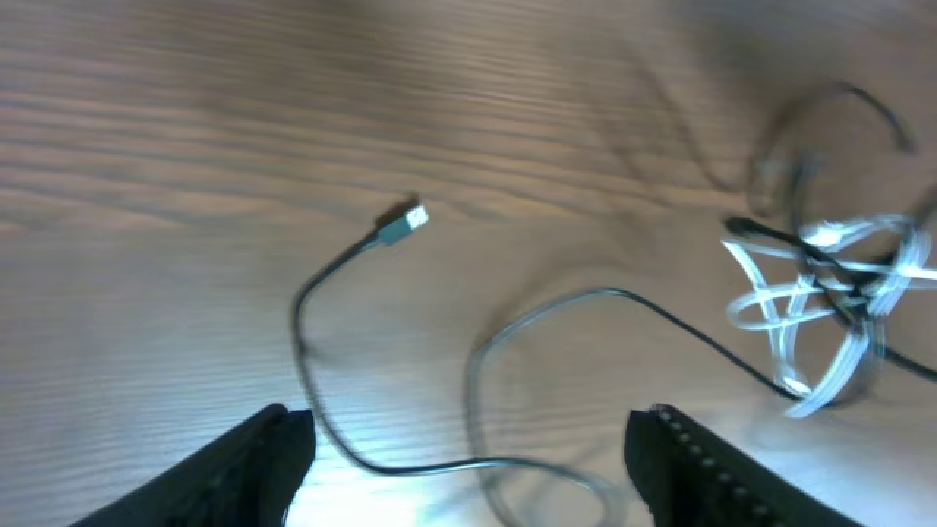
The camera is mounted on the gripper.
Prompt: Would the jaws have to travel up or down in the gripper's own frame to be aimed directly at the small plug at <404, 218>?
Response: down

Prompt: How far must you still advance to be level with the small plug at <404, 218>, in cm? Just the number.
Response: 23.1

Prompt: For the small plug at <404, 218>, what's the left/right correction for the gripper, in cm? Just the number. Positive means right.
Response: -4.6

